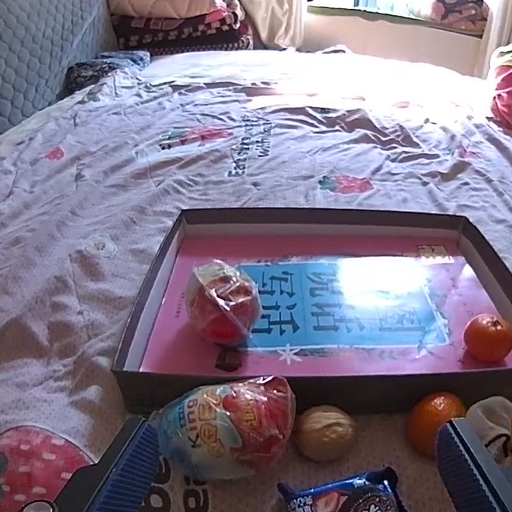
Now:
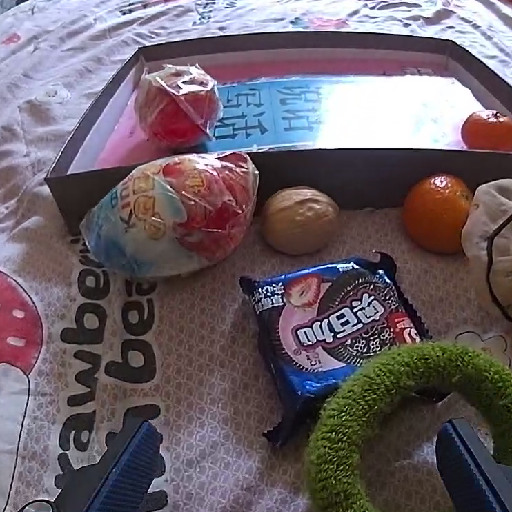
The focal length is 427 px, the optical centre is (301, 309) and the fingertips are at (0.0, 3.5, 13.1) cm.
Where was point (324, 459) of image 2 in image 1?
out of view
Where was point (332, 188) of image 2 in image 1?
[352, 403]
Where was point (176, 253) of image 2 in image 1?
[230, 466]
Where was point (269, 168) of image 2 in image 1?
[302, 387]
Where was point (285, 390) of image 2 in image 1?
out of view
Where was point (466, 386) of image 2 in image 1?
out of view
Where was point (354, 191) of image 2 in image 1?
[369, 403]
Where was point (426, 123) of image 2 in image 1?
[435, 319]
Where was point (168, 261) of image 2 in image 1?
[223, 470]
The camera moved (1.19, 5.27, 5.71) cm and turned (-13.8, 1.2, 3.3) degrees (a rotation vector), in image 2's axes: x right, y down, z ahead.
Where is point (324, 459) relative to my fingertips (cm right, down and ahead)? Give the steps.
Match in image 1: out of view, so can't triangulate
Depth: about 11.2 cm
Right of the camera: about 0.6 cm
Down from the camera: about 4.1 cm
Offset = (right, down, depth) - fingertips = (0.6, 4.1, 11.2) - (0.0, 3.5, 13.1) = (0.6, 0.6, -1.9) cm
Would the fingertips close on that exact spot? yes
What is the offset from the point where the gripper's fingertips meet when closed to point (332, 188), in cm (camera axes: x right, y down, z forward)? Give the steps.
Match in image 1: (352, 403)
Lens distortion: small
Corrected for the turn = (352, 403) rotated by (13.8, -1.2, -3.3) degrees = (344, 296)
Parallax in y = 296 - 188 = 108 px
Pixels from centre = 296 - 309 = -13 px
Depth = (focal length * move down - pixels from centre * move ahead) / parallax = (427 * 5.27 - (-13) * 5.71) / 108 = (2250.29 - (-74.23)) / 108 = 2324.52 / 108 = 21.5 cm
Right of the camera: about 1.6 cm
Down from the camera: about -6.3 cm
Offset = (right, down, depth) - fingertips = (1.6, -6.3, 21.5) - (0.0, 3.5, 13.1) = (1.6, -9.8, 8.4) cm
Would the fingertips close on that exact spot? no
